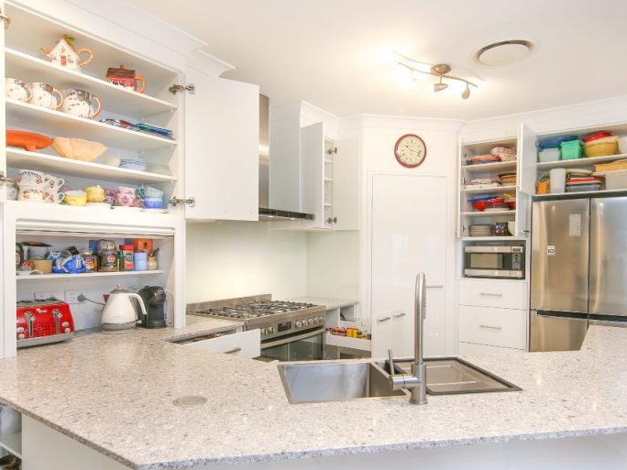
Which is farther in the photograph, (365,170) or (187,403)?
(365,170)

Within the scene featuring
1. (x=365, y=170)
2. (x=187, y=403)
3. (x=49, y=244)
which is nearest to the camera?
(x=187, y=403)

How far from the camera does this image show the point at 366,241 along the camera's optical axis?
11.6 ft

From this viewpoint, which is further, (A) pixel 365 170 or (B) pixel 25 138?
(A) pixel 365 170

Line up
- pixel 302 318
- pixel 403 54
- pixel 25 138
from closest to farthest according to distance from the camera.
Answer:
pixel 25 138 < pixel 403 54 < pixel 302 318

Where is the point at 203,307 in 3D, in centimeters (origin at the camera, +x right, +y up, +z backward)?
(-72, -48, -277)

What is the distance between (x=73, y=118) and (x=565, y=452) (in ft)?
6.84

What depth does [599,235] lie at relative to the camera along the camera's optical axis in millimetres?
3166

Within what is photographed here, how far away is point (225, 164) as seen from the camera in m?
2.40

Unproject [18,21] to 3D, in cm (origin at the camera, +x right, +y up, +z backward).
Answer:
(-115, 83, -171)

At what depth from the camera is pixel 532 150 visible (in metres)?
3.38

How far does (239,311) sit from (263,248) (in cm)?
75

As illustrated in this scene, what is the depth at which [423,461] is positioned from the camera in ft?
3.58

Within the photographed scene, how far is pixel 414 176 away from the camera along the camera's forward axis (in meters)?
3.62

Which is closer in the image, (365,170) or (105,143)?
(105,143)

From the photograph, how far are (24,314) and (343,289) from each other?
2397mm

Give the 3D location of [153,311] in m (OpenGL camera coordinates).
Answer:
(-0.80, -0.39, -2.14)

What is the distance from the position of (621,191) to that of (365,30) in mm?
2379

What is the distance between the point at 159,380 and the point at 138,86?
1.43 meters

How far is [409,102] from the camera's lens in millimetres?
3226

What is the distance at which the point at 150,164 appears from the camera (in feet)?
7.56

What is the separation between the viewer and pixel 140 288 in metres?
2.29

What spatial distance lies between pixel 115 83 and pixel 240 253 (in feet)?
4.82
